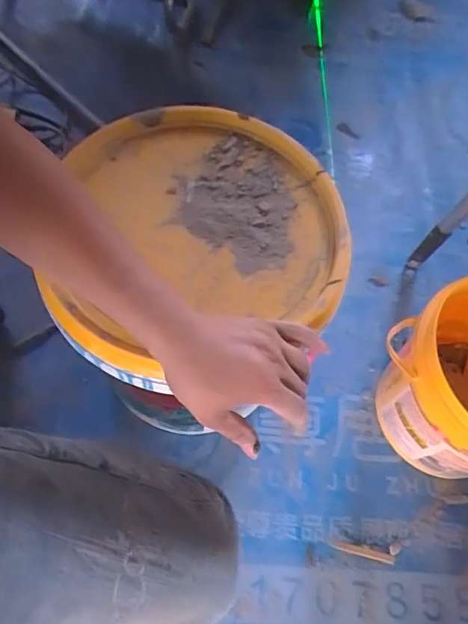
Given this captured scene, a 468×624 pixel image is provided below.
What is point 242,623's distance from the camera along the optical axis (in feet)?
2.09

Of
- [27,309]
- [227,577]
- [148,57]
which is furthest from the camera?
[148,57]

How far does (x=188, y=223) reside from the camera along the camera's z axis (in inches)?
19.55

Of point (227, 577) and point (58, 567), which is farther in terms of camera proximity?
point (227, 577)

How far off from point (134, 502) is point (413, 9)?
1102mm

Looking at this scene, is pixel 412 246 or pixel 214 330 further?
pixel 412 246

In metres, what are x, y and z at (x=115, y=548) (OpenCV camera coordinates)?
(-0.098, 0.195, 0.412)

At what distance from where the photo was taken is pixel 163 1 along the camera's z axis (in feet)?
3.04

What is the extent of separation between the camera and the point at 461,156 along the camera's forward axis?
1000 millimetres

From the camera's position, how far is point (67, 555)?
0.40m

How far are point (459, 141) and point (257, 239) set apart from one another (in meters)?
0.70

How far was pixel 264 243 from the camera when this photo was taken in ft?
1.64

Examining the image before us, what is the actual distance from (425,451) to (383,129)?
0.62 m

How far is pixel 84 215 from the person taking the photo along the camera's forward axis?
1.225ft

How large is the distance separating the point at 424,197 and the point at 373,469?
50.8 centimetres

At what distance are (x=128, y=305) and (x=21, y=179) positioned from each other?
4.64 inches

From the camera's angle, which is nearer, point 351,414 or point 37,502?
point 37,502

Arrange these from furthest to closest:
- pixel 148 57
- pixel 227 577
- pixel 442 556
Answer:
pixel 148 57
pixel 442 556
pixel 227 577

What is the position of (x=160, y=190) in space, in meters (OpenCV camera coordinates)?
(-0.075, -0.125, 0.512)

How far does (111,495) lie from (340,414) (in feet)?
1.40

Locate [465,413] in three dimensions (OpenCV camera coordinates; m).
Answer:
(0.254, 0.111, 0.548)

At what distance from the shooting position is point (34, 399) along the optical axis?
749 mm

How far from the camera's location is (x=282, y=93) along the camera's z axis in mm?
947
